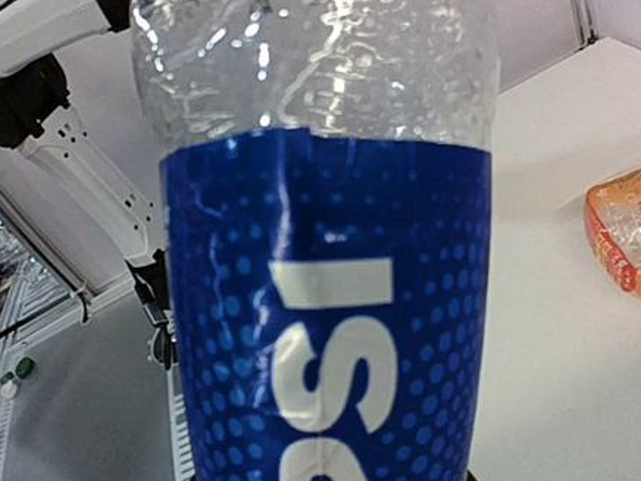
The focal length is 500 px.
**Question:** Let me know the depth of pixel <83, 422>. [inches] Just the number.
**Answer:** 24.4

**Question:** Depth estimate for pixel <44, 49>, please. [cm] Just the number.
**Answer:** 35.2

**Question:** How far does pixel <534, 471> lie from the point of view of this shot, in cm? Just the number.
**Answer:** 35.9

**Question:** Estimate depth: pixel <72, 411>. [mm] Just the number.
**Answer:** 647

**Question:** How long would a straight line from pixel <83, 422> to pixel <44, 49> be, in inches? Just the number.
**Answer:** 19.8

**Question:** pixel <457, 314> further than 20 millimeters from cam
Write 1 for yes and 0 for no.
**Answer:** 1

